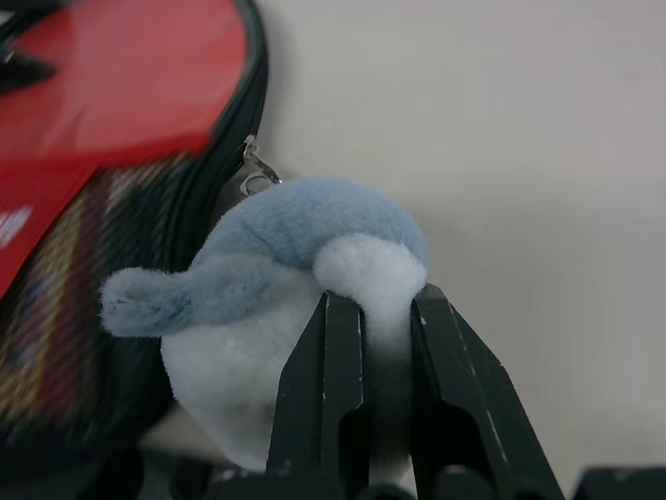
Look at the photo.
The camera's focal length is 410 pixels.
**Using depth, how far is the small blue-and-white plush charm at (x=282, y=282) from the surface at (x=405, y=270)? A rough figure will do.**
3 cm

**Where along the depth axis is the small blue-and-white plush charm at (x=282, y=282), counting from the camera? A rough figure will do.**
9 cm

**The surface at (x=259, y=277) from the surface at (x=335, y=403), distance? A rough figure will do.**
4 cm

